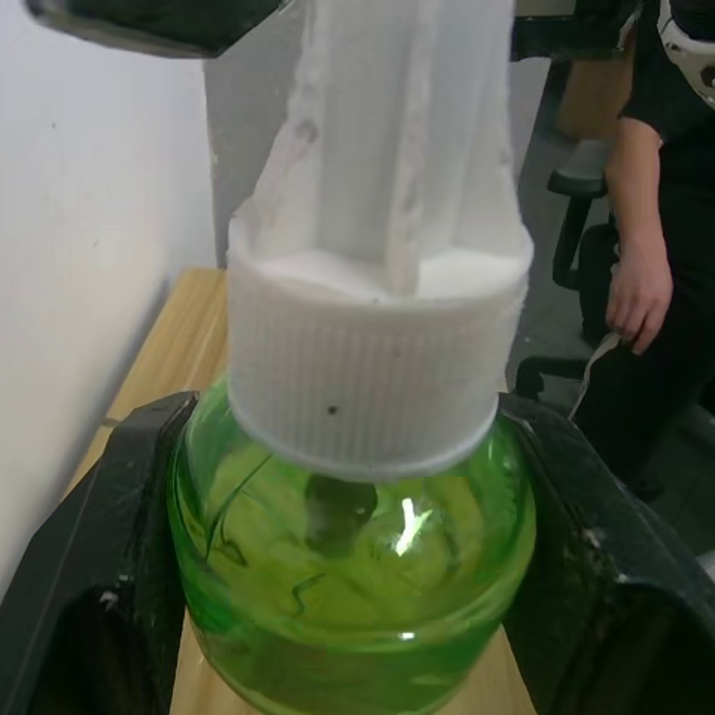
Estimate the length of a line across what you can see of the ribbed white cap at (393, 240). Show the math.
Physical span ~ 3.0 cm
Endpoints: (231, 240), (528, 240)
Span in the image = 528 - 231 = 297 px
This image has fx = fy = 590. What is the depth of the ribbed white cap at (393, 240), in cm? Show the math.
Distance from the camera = focal length * physical span / span in the image = 590 * 3.0 / 297 = 6.0 cm
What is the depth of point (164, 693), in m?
0.067
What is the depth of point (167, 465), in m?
0.070
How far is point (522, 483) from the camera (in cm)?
6.6
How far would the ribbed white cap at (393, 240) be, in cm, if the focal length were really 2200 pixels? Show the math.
Distance from the camera = focal length * physical span / span in the image = 2200 * 3.0 / 297 = 22.2 cm
